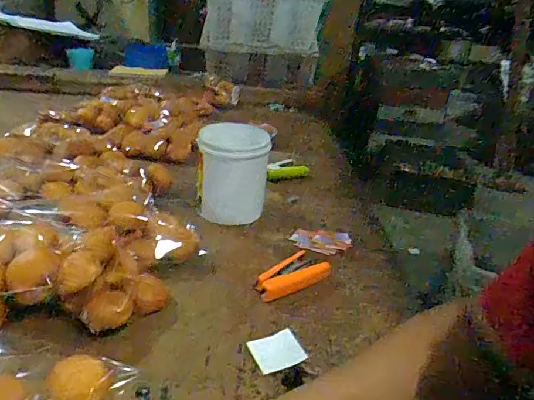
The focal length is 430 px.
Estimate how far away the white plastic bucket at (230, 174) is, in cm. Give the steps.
Endpoints: (234, 122), (234, 226)
Physical size ≈ 16.0 cm
Size in the image = 226 − 122 = 104 px
Depth = focal length × physical size ÷ size in the image = 430 × 16.0 ÷ 104 = 66.2 cm
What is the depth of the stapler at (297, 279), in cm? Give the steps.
Endpoints: (260, 295), (328, 261)
Physical size ≈ 9.4 cm
Size in the image = √((328 − 260)² + (295 − 261)²) = 76 px
Depth = focal length × physical size ÷ size in the image = 430 × 9.4 ÷ 76 = 53.2 cm
